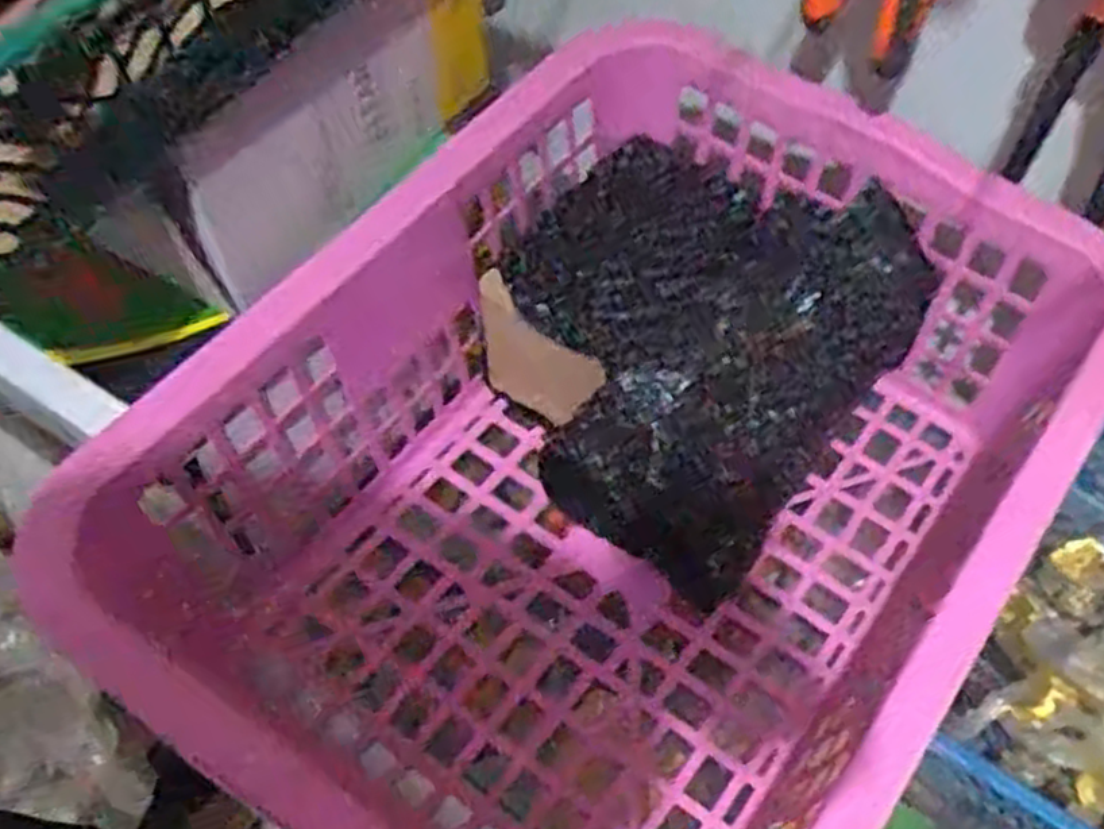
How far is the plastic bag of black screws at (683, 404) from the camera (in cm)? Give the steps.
Endpoints: (872, 180), (610, 546)
Physical size ≈ 23.6 cm
Apparent size = √((872 - 610)² + (546 - 180)²) = 450 px
Focal length ≈ 1000 px
Depth = focal length · physical size / apparent size = 1000 · 23.6 / 450 = 52.4 cm
